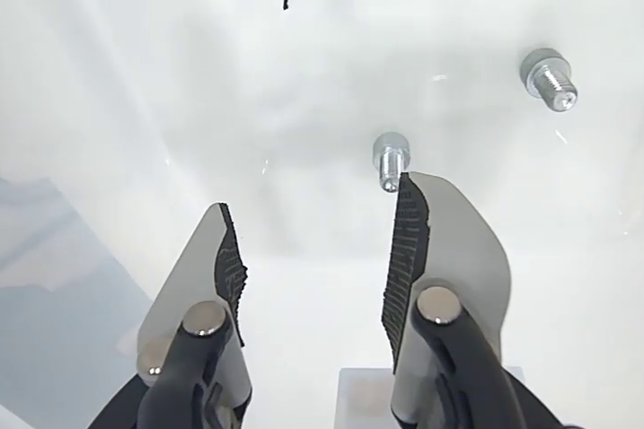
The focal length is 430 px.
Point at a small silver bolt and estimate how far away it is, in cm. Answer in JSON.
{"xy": [543, 72], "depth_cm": 11.6}
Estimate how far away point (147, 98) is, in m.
0.143
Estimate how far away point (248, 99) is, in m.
0.140
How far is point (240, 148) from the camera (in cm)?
15.3
